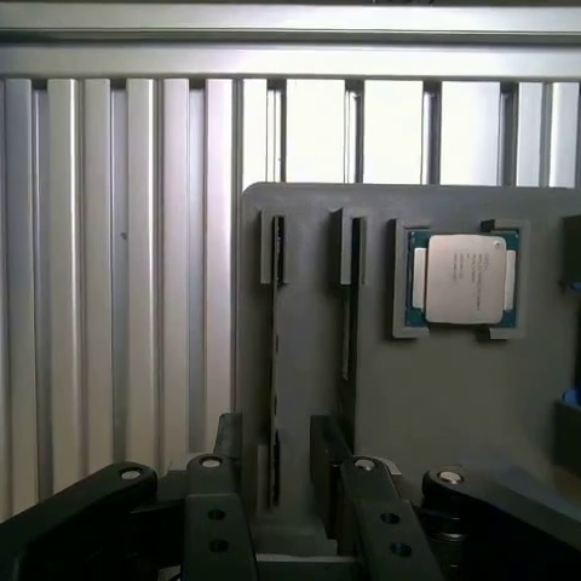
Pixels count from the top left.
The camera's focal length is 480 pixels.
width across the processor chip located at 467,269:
3.9 cm
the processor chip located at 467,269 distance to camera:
22.4 cm
